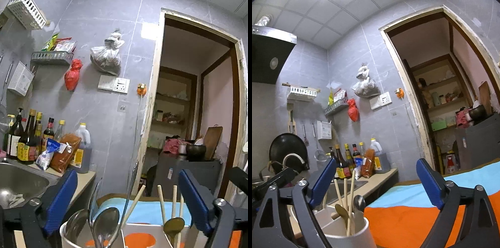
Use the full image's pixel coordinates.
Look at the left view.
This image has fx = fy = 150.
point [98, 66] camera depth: 78.4cm
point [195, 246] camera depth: 13.9cm
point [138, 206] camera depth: 41.8cm
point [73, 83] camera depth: 79.3cm
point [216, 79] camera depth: 157.3cm
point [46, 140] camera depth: 73.9cm
